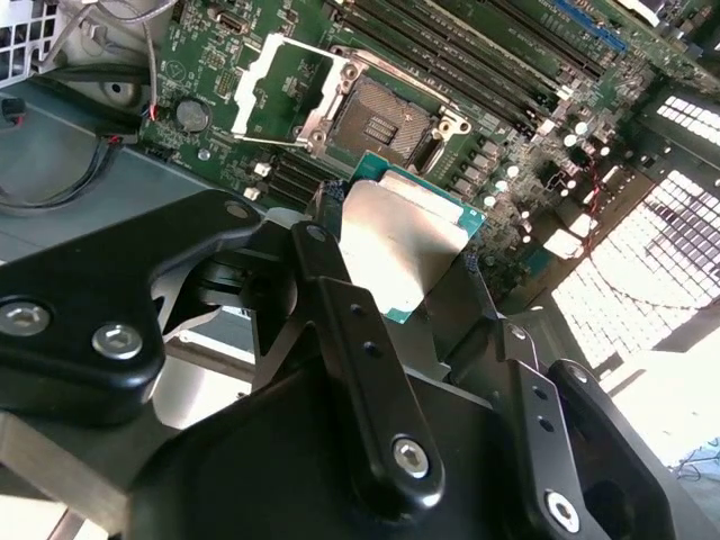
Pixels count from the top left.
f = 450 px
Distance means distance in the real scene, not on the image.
Checking: how far is the point at (624, 244) from the point at (123, 62)? Tell me briefly.
=> Just about 350 millimeters.
Checking: how far is the point at (674, 66) from the point at (417, 240)? Tell me briefly.
=> Just about 196 millimeters.
Checking: how far is the point at (496, 111) from the point at (86, 398)? Tell me briefly.
=> Just about 288 millimeters.
Of the point at (123, 62) and the point at (168, 439), which is a longer way from the camera? Tell me briefly.
=> I'd go with the point at (123, 62).
